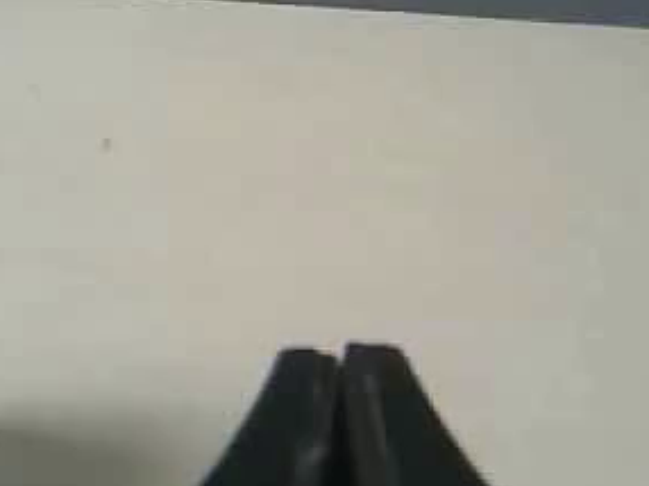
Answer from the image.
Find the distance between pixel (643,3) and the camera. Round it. Close to 0.96 m.
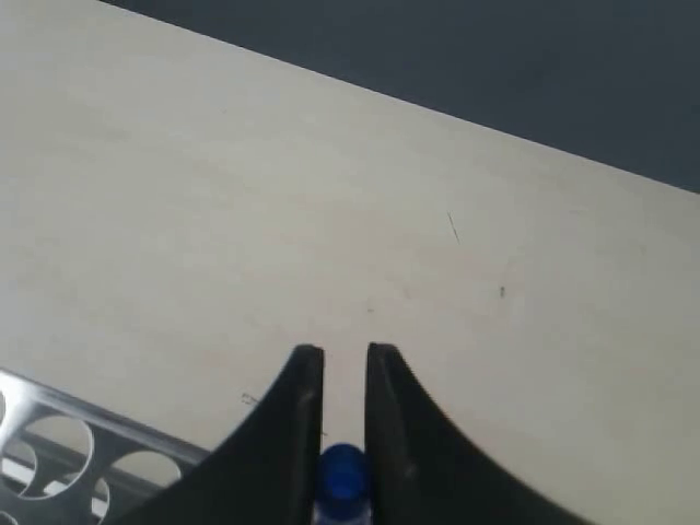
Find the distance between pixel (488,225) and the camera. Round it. Close to 0.36 m.
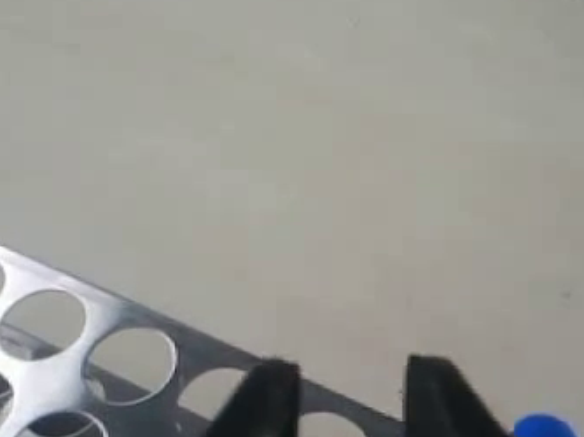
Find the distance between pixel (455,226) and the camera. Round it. Close to 0.36 m.
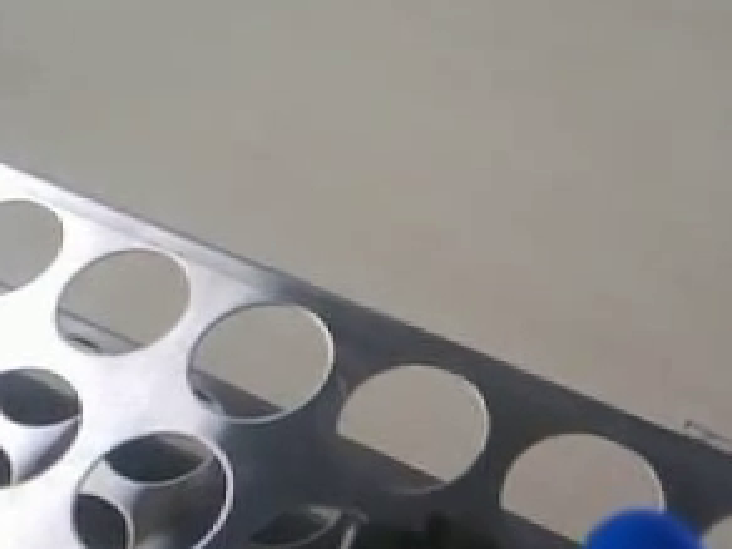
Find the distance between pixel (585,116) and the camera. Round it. Close to 0.34 m.
